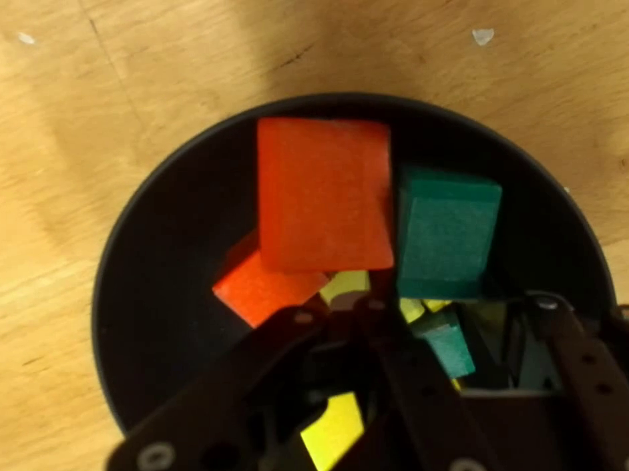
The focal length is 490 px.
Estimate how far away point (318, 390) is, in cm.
11.9
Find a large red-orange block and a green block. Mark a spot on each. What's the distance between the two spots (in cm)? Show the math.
Large red-orange block: at (324, 193), depth ≈ 15.3 cm
Green block: at (448, 233), depth ≈ 15.2 cm
Difference in the image plane ≈ 4.0 cm
Depth difference = 15.3 − 15.2 = 0.1 cm
Straight-line distance = √(difference in the image plane² + depth difference²) = √(4.0² + 0.1²) = 4.0 cm
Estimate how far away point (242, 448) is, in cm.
8.2
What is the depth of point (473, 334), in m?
0.189
